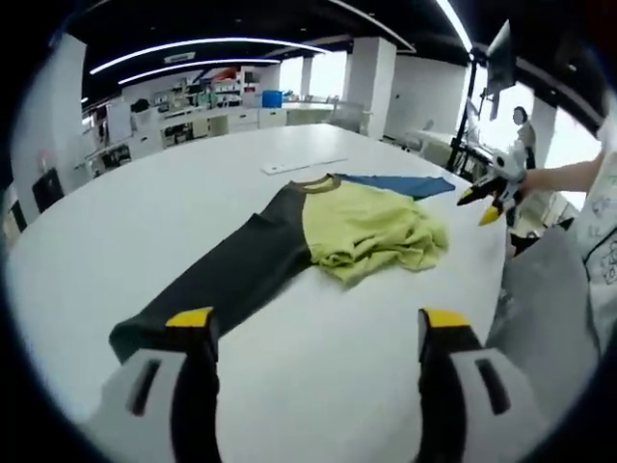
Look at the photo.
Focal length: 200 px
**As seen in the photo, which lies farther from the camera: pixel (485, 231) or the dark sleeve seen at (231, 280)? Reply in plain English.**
Pixel (485, 231) is deeper.

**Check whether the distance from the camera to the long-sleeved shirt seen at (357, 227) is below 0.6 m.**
yes

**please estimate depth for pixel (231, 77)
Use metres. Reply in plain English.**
That's 4.720 m.

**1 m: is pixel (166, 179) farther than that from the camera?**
no

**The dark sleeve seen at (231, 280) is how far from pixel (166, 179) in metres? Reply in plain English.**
Around 0.462 m, point to point.

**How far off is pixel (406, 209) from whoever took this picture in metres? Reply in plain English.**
Looks like 0.340 m.

